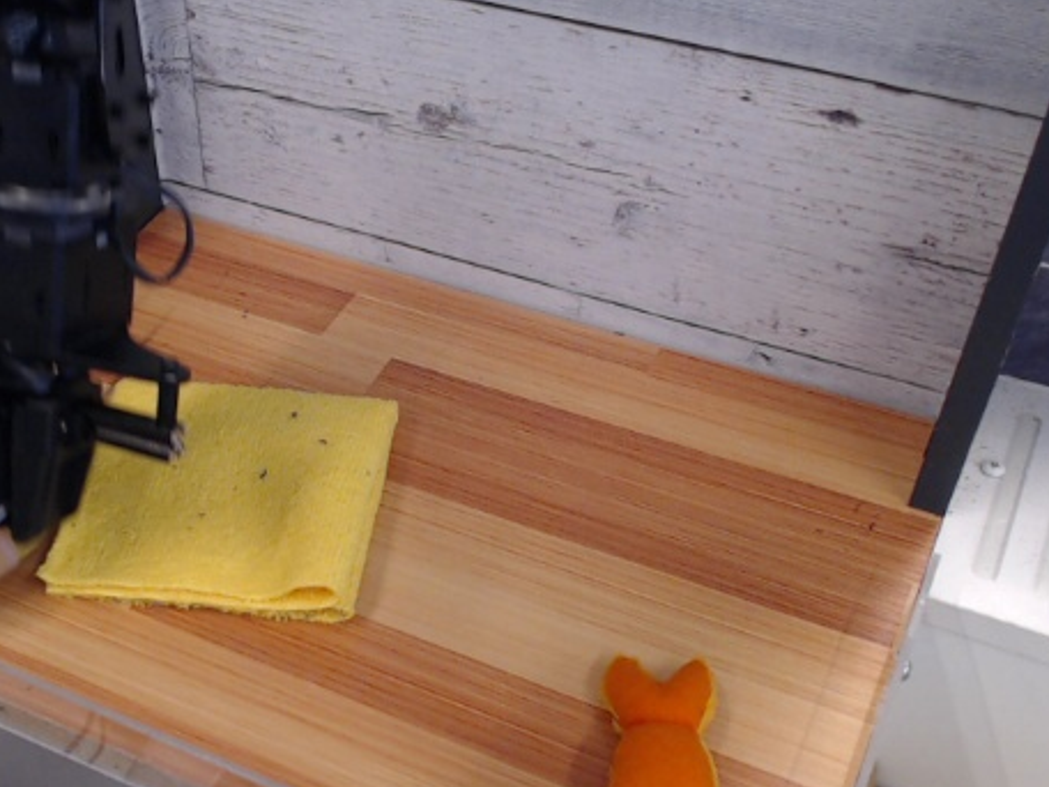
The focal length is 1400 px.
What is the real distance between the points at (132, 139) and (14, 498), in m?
0.12
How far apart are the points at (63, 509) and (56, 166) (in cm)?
11.3
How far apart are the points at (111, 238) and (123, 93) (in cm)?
4.6
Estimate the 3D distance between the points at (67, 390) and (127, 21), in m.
0.11
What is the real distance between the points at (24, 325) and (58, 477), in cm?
4.7
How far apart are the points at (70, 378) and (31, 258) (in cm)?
4.1
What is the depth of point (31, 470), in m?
0.42
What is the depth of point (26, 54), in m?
0.40
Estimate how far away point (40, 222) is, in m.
0.39
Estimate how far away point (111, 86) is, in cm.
37.9
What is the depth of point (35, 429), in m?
0.42
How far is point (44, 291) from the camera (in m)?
0.40
